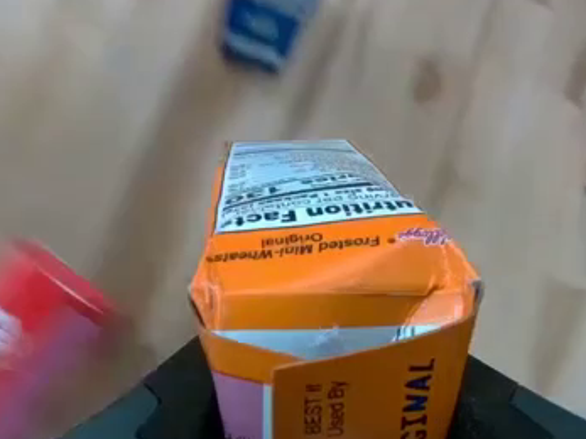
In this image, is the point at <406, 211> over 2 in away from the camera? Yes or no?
yes
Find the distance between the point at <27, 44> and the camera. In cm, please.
32.0
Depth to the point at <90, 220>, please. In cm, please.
30.6
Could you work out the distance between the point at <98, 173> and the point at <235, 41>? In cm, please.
11.1
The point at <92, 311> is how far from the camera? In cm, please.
18.1
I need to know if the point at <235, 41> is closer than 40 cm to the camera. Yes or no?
yes
